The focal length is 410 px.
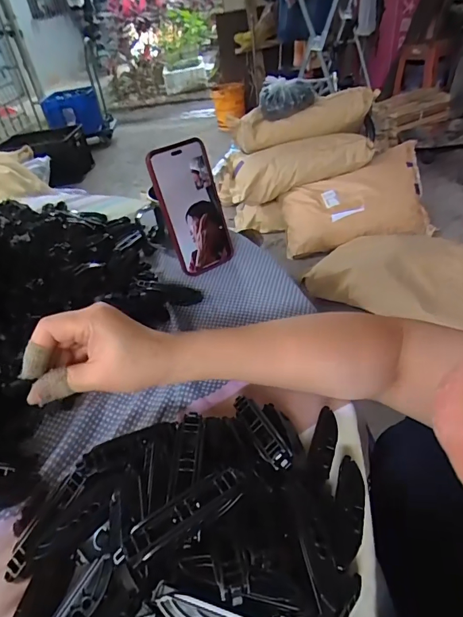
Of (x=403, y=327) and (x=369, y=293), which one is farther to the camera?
(x=369, y=293)

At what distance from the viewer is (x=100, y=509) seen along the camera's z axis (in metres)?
0.282

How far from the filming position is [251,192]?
6.592 ft

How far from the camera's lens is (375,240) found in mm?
1781

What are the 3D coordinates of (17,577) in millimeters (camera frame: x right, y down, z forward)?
(-142, 179, 274)

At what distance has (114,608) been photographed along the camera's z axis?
24.6cm

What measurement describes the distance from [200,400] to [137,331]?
10.0 centimetres

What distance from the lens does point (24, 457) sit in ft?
1.149

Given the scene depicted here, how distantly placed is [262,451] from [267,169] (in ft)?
6.086

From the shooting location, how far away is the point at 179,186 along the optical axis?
1.657 feet

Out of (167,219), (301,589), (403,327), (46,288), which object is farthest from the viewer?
(167,219)

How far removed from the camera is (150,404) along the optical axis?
0.377m

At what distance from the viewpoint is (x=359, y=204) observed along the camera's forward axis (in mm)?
1948

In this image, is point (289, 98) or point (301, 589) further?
point (289, 98)

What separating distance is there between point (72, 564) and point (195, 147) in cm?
43.3

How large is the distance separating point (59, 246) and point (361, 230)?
1721 mm

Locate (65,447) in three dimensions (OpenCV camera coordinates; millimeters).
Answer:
(-143, 120, 355)

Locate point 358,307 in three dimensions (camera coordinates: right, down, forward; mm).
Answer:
(501, -6, 1621)

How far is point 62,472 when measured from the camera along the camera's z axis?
342 mm

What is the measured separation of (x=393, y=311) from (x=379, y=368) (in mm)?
1327

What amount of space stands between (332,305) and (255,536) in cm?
144.6

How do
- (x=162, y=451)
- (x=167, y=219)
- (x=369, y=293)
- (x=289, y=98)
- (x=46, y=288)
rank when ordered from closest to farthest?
(x=162, y=451) → (x=46, y=288) → (x=167, y=219) → (x=369, y=293) → (x=289, y=98)

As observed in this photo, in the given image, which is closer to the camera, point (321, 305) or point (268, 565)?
point (268, 565)
